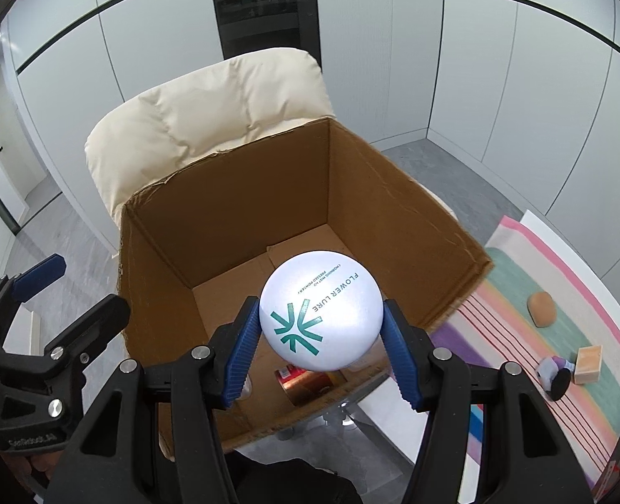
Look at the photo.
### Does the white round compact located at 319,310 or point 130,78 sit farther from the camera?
point 130,78

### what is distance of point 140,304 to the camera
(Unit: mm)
208 mm

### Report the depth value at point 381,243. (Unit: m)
0.345 m

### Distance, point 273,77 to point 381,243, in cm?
38.1 cm

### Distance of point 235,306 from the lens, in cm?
39.6 cm

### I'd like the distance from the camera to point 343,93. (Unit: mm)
966 mm

